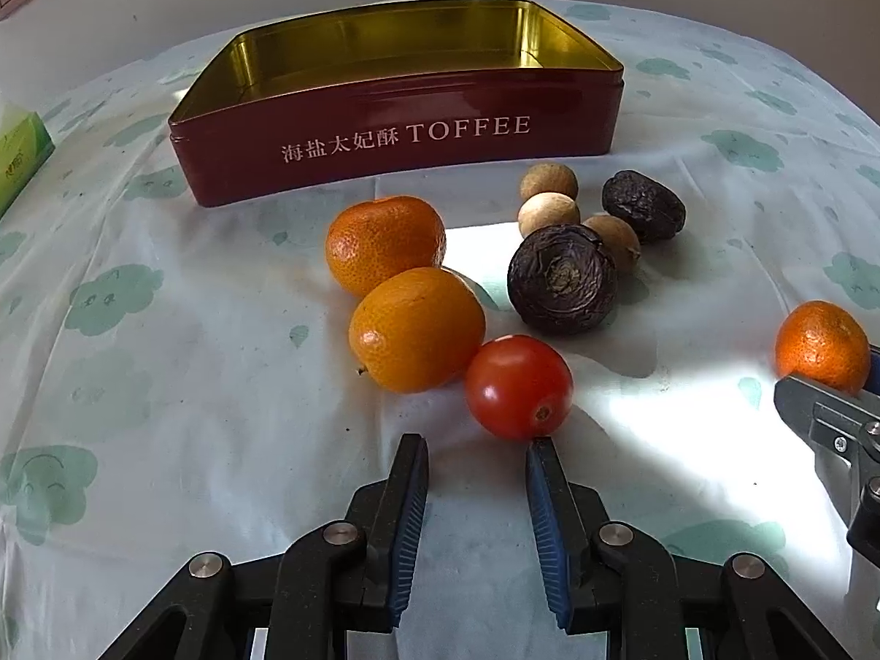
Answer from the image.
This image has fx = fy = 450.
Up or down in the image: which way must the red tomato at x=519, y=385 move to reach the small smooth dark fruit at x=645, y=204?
Up.
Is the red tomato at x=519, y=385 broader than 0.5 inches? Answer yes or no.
Yes.
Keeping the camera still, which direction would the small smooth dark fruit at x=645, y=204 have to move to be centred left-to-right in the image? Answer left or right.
Left.
